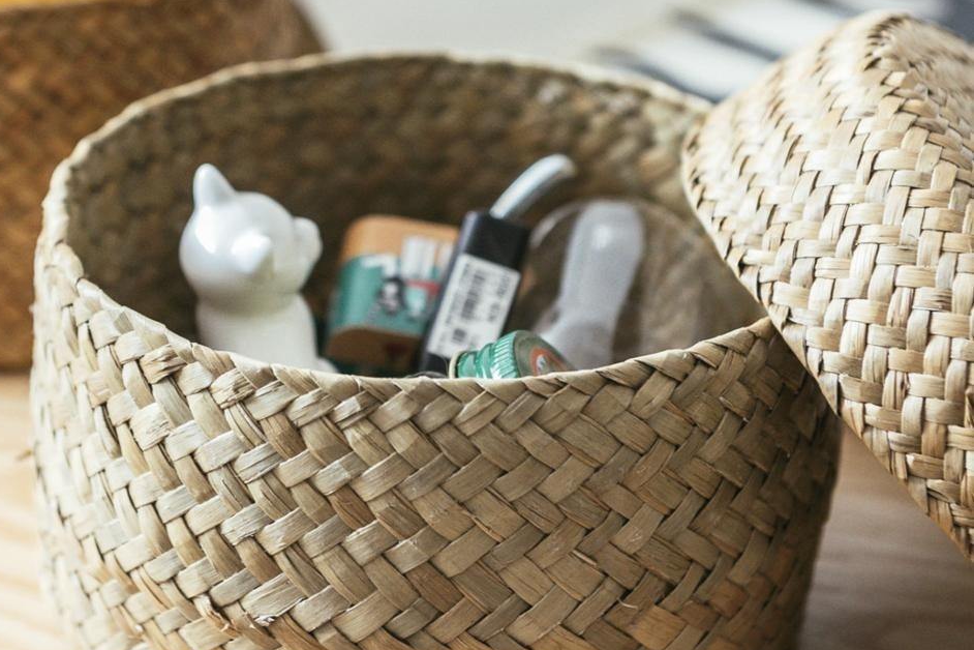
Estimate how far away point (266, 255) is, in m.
0.938
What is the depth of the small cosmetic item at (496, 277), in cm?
95.3
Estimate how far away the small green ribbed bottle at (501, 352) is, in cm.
90.5
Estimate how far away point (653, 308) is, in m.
0.972
